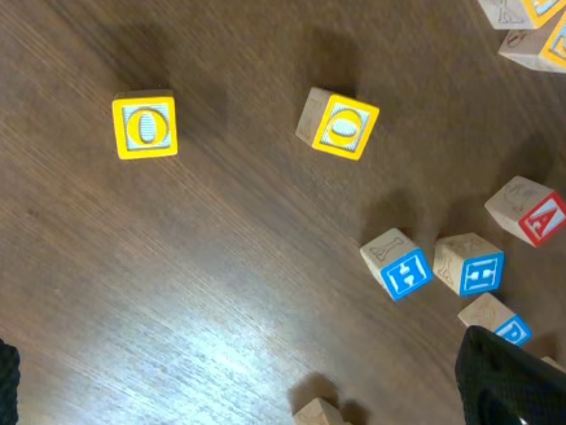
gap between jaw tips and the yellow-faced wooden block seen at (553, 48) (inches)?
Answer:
It's 9.9 inches.
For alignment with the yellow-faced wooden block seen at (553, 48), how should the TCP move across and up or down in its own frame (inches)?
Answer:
To line the gripper up with the yellow-faced wooden block seen at (553, 48) in its own frame, it should move 7.0 inches to the right and 2.1 inches up.
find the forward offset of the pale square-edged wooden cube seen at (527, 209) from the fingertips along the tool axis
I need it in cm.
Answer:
Around 17.3 centimeters to go.
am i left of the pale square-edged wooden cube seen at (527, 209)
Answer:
yes
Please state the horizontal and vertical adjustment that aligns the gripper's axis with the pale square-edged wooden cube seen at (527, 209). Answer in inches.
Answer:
Go 7.7 inches to the right and 1.8 inches down.
